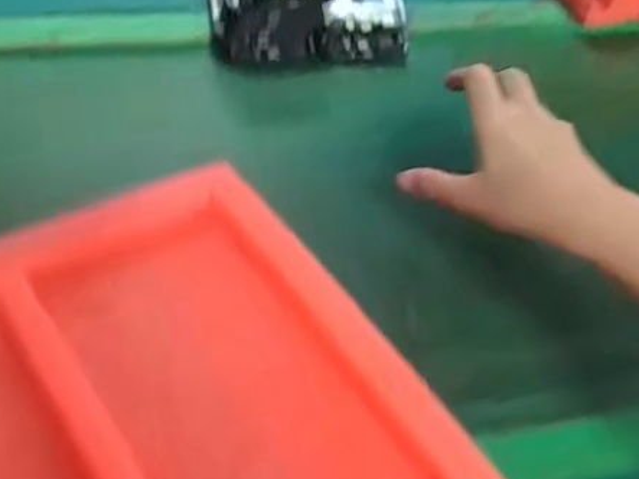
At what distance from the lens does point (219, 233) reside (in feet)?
1.194

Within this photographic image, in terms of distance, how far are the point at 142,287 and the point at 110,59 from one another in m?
0.322

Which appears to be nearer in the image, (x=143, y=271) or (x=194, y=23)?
(x=143, y=271)

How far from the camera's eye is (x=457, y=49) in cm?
66.4

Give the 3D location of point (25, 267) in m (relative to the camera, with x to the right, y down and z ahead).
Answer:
(-0.124, 0.012, 0.336)

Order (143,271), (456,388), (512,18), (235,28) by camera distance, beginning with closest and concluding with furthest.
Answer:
(143,271) → (456,388) → (235,28) → (512,18)

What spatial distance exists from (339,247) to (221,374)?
220 mm

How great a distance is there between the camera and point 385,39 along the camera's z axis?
63.6 centimetres

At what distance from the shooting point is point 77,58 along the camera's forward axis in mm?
602

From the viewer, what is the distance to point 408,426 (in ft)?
1.014

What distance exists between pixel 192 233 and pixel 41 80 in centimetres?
29.5

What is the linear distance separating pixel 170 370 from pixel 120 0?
1.006 meters

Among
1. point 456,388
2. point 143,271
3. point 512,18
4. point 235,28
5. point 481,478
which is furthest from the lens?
point 512,18

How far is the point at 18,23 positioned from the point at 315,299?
16.56 inches

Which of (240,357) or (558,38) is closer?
(240,357)

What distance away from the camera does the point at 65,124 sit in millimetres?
579

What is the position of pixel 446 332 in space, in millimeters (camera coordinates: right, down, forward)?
(77, 56, 496)

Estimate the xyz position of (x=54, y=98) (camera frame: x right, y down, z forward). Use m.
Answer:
(-0.197, -0.104, 0.584)

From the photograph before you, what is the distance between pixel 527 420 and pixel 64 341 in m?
0.282

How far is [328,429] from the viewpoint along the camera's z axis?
309 mm

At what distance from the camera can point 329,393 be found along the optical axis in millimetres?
319

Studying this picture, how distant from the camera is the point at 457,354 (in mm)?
493
